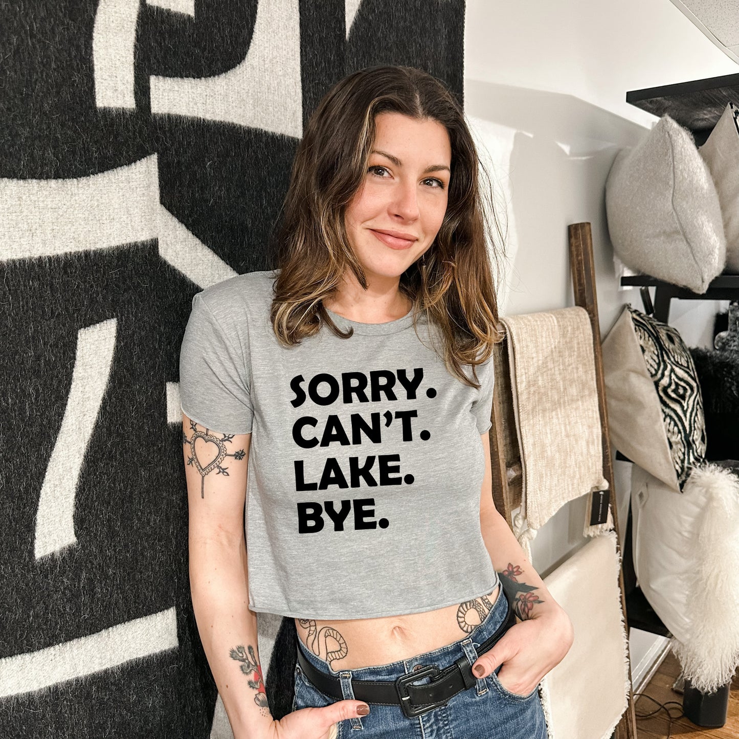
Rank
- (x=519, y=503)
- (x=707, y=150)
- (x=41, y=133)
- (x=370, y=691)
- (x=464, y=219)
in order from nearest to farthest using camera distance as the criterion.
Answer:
(x=41, y=133) → (x=370, y=691) → (x=464, y=219) → (x=519, y=503) → (x=707, y=150)

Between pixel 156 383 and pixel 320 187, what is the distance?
32 centimetres

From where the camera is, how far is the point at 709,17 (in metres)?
2.16

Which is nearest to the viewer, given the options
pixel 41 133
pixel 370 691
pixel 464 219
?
pixel 41 133

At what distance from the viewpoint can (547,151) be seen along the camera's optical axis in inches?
62.0

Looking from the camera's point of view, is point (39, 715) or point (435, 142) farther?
point (435, 142)

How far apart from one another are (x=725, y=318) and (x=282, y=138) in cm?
229

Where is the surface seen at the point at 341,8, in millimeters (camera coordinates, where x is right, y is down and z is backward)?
(-42, -550, -1011)

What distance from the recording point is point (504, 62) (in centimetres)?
140

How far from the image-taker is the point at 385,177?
0.86 metres

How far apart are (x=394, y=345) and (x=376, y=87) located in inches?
13.2

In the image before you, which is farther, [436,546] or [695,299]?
[695,299]

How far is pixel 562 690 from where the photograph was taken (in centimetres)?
148

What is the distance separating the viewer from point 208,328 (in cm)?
81

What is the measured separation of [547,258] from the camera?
5.31 feet

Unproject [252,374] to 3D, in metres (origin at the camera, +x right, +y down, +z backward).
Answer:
(-0.14, 0.01, -0.82)

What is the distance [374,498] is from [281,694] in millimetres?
384

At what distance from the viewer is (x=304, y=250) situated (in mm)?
854

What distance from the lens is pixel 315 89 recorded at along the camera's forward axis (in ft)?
3.24

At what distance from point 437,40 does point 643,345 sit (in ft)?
3.11

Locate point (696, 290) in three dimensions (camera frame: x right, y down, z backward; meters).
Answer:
(0.84, -0.20, -1.71)

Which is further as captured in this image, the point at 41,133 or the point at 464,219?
the point at 464,219

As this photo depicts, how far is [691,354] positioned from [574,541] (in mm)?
663
